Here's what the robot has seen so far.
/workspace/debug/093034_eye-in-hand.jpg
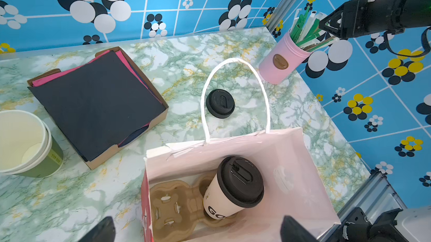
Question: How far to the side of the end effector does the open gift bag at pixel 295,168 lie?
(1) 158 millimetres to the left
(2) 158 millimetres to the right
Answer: 2

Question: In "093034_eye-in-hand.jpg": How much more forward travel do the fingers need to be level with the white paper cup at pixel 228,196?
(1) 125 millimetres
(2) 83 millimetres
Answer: 1

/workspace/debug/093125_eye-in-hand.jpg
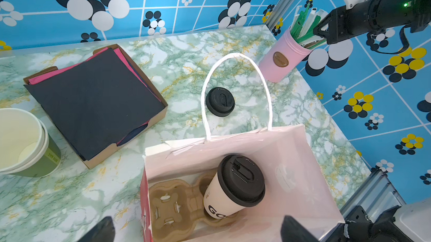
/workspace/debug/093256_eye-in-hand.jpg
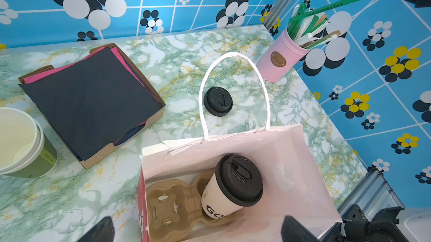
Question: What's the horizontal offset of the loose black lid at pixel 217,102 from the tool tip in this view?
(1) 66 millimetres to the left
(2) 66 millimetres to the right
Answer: 2

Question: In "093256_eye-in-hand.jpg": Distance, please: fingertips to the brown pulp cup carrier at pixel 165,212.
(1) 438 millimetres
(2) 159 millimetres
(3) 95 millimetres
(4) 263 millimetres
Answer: 4

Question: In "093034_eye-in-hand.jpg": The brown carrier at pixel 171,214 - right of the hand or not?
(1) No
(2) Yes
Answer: 1

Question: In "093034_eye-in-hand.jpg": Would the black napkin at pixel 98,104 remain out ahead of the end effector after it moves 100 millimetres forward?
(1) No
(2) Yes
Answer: 2

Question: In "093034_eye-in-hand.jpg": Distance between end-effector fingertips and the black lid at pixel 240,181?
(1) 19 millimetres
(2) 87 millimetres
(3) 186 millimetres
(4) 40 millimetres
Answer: 3

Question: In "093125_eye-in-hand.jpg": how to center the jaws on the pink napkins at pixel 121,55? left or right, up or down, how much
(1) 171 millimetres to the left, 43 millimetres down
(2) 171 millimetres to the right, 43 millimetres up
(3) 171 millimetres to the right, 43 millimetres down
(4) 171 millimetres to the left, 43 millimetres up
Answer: 4

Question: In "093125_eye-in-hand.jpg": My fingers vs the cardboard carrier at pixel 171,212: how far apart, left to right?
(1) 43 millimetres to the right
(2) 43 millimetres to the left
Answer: 2

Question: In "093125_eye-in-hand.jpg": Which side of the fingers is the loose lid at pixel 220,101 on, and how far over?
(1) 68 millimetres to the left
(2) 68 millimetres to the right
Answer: 2

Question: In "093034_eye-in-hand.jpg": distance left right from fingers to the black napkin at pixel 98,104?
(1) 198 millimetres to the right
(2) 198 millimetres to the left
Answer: 2

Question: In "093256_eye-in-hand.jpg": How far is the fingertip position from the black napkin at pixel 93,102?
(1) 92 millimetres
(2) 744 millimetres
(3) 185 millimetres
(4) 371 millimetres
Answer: 4

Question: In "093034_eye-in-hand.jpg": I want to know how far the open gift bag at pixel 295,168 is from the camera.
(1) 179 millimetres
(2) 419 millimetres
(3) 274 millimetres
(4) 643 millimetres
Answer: 3

